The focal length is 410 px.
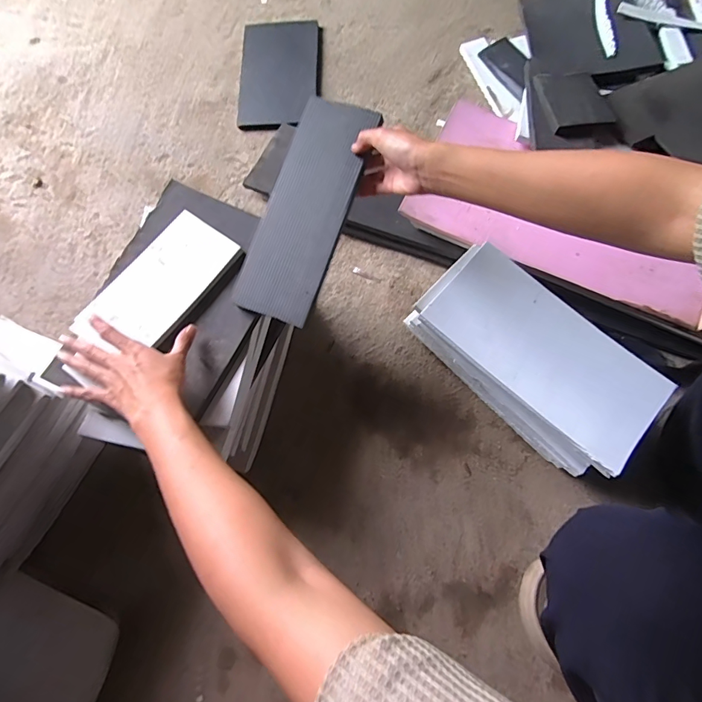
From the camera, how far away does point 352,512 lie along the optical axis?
560mm

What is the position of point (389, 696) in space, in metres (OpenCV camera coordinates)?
(0.016, 0.145, 0.173)

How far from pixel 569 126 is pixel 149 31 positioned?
882 mm

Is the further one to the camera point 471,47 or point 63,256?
point 471,47

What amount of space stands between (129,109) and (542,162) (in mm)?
831

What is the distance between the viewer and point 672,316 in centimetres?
57.8

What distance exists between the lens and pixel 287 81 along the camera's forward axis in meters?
0.804

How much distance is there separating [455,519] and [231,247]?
18.00 inches

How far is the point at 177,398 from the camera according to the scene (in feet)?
1.217

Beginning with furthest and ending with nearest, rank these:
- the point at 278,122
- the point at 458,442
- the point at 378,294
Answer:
the point at 278,122, the point at 378,294, the point at 458,442

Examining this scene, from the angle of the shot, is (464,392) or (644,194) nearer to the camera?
(644,194)

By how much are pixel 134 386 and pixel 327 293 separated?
349 mm

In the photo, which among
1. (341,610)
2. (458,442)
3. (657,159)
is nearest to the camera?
(341,610)

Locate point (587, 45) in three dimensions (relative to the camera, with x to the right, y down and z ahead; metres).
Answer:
(0.439, -0.566, 0.763)

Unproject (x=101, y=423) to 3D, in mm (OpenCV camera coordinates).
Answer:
(-287, 83, 473)

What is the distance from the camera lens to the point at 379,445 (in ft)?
1.927

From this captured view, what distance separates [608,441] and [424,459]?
226 mm

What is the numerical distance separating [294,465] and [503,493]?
0.949ft

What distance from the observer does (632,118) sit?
68.3cm

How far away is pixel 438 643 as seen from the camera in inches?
19.78

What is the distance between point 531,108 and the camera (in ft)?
2.207

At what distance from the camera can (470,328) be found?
51.3 centimetres
